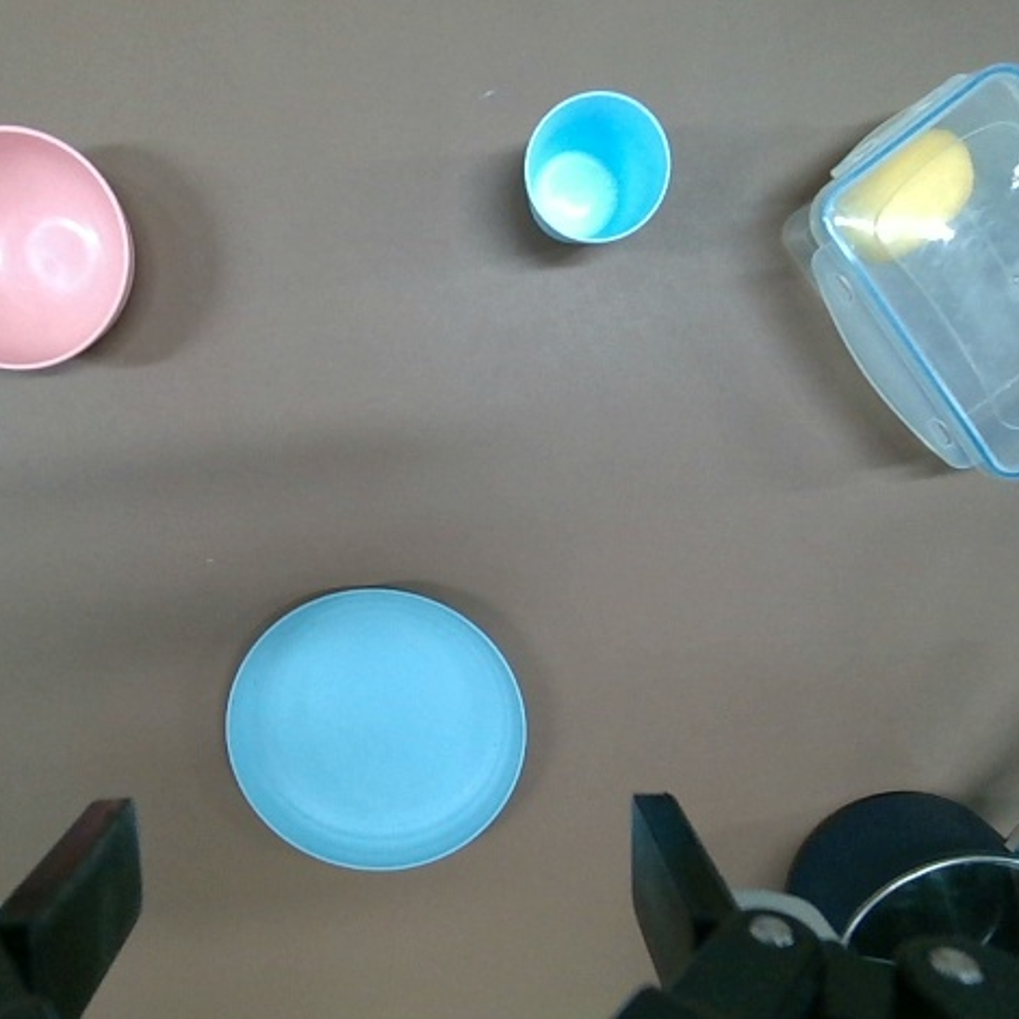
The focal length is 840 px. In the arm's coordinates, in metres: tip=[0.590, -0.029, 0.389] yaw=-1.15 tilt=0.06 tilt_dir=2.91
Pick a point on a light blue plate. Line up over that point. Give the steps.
Light blue plate: pixel (378, 710)
Spot straight below the gripper: (441, 495)
Gap right in the image ≈ -0.046 m
Gap up in the image ≈ -0.149 m
Image right, in the arm's axes = (cos(yaw), sin(yaw)) = (cos(-1.15), sin(-1.15)) = (0.408, -0.913)
Image up, in the arm's axes = (-sin(yaw), cos(yaw)) = (0.913, 0.408)
Move = gap right × image right + gap up × image up = -0.046 × (0.408, -0.913) + (-0.149) × (0.913, 0.408) = (-0.155, -0.019) m
Goal = tip + move = (0.590, -0.029) + (-0.155, -0.019) = (0.435, -0.048) m
Distance to move = √((-0.155)² + (-0.019)²) = 0.156 m
Already lined up (within 0.02 m)? 0.156 ≥ 0.02, so no
